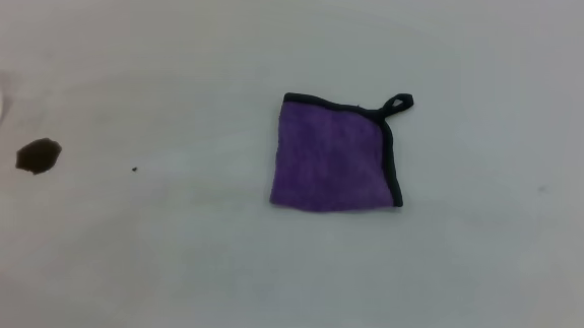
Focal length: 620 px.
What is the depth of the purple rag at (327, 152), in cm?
57.6
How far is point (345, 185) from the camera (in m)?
0.552
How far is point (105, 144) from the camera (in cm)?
58.1
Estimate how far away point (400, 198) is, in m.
0.549
